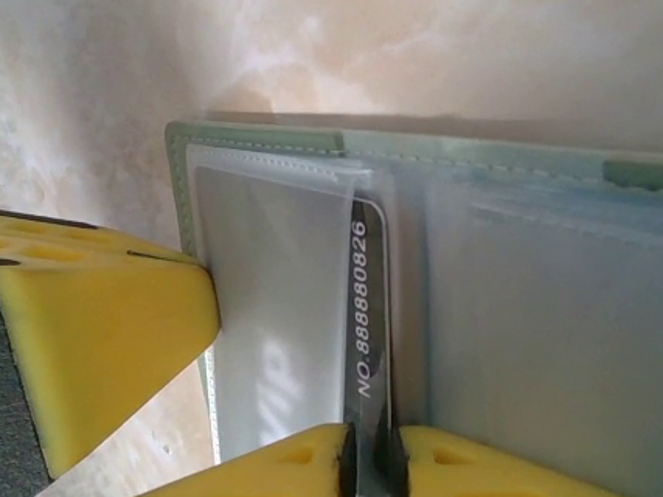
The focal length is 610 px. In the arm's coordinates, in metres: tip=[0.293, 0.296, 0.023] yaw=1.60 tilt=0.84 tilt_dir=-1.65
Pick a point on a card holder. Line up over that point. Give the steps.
Card holder: pixel (497, 148)
Spot straight below the gripper: (375, 453)
Offset right in the picture ≈ 0.011 m
Offset up in the picture ≈ 0.048 m
Picture right, in the arm's axes = (cos(yaw), sin(yaw)) = (cos(1.60), sin(1.60)) = (-0.029, 1.000)
Picture up, in the arm's axes = (-sin(yaw), cos(yaw)) = (-1.000, -0.029)
Move = offset right × picture right + offset up × picture up = 0.011 × (-0.029, 1.000) + 0.048 × (-1.000, -0.029) = (-0.048, 0.010) m
Goal = tip + move = (0.293, 0.296) + (-0.048, 0.010) = (0.245, 0.306) m
Length of the move = √((-0.048)² + 0.010²) = 0.049 m
Already lined up (within 0.02 m)? 0.049 ≥ 0.02, so no
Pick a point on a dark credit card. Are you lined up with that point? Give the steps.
Dark credit card: pixel (367, 309)
Spot straight below the gripper: (375, 453)
Offset right in the picture ≈ -0.005 m
Offset up in the picture ≈ 0.021 m
Picture right, in the arm's axes = (cos(yaw), sin(yaw)) = (cos(1.60), sin(1.60)) = (-0.029, 1.000)
Picture up, in the arm's axes = (-sin(yaw), cos(yaw)) = (-1.000, -0.029)
Move = offset right × picture right + offset up × picture up = -0.005 × (-0.029, 1.000) + 0.021 × (-1.000, -0.029) = (-0.021, -0.006) m
Goal = tip + move = (0.293, 0.296) + (-0.021, -0.006) = (0.272, 0.290) m
Length of the move = √((-0.021)² + (-0.006)²) = 0.022 m
Lined up (within 0.02 m)? 0.022 ≥ 0.02, so no
